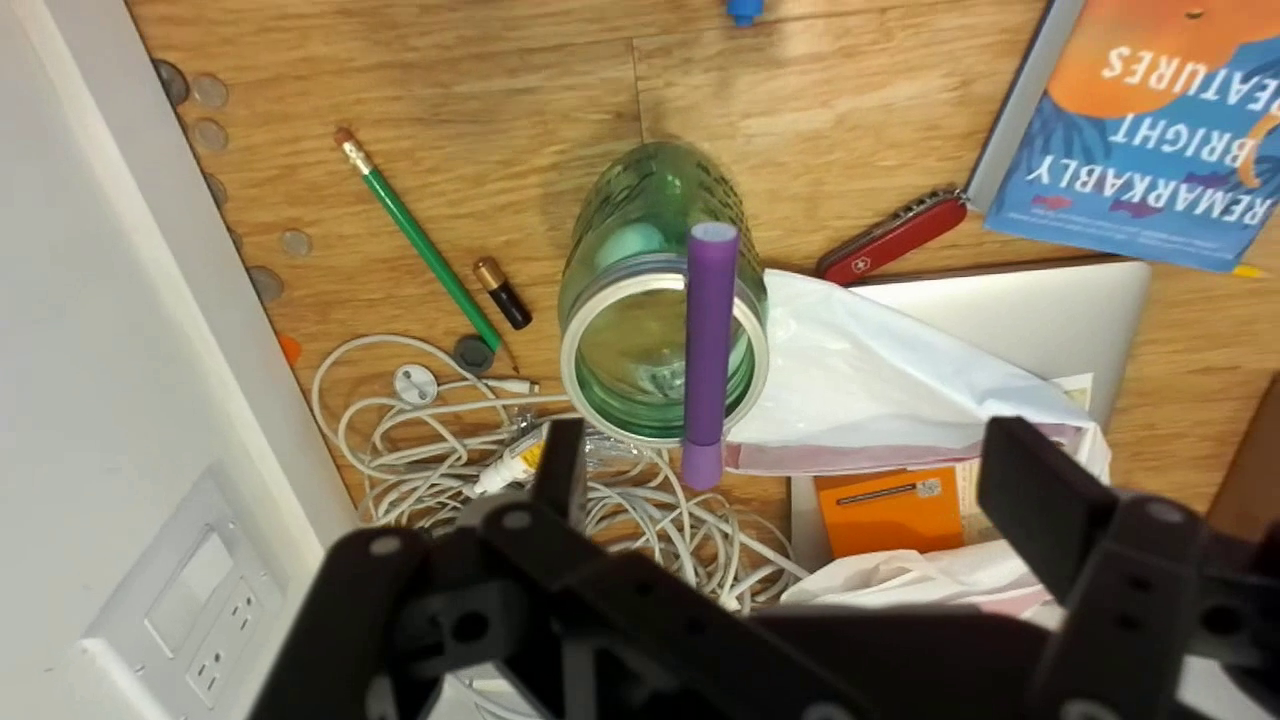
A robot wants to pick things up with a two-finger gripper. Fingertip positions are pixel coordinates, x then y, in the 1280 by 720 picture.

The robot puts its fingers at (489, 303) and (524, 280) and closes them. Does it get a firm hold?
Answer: Yes

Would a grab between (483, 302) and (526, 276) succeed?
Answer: Yes

